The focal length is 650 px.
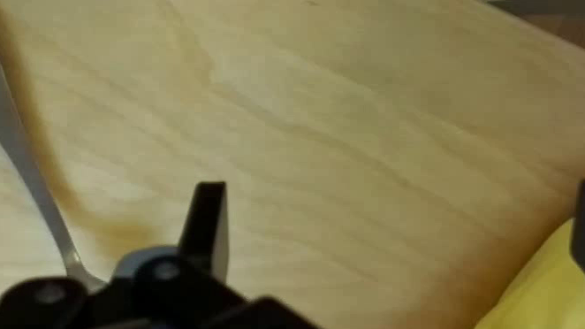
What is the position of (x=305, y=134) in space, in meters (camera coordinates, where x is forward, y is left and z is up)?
(0.308, -0.006, 0.014)

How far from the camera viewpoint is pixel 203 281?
0.113 meters

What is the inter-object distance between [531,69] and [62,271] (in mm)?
244

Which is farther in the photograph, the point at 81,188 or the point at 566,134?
the point at 566,134

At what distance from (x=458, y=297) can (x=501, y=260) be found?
0.093ft

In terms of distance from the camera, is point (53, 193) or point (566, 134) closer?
point (53, 193)

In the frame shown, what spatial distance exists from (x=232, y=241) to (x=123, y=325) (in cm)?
20.0

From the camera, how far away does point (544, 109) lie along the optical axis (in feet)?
1.047

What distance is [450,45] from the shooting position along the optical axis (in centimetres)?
30.9

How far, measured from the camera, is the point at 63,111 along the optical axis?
0.964 ft

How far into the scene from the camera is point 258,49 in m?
0.299

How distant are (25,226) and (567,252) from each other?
0.254 metres

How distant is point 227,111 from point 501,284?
0.161 meters

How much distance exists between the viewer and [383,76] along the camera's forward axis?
0.308m

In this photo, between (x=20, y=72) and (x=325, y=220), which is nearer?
(x=20, y=72)

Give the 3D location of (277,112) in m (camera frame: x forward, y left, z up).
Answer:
(0.305, 0.007, 0.025)

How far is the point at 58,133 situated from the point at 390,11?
0.164 metres

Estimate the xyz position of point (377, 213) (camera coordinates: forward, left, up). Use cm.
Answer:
(31.8, -4.1, -2.4)

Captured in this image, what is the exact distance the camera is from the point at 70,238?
0.992 feet

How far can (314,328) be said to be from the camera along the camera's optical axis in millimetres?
94

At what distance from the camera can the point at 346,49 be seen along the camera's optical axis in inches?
11.97
